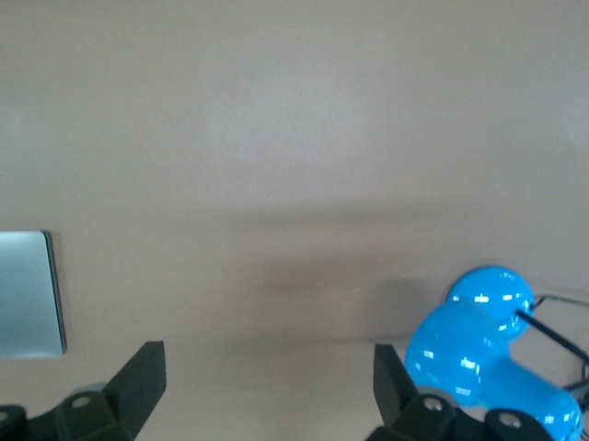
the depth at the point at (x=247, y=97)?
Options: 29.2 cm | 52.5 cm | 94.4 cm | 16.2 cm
52.5 cm

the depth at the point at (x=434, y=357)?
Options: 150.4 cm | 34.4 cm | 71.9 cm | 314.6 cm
34.4 cm

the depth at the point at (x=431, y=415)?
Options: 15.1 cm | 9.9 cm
9.9 cm

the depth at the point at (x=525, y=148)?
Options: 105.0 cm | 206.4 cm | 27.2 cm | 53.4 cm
53.4 cm

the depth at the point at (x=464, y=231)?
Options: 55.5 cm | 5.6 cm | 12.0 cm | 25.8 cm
55.5 cm

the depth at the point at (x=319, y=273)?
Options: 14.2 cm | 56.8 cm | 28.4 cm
56.8 cm

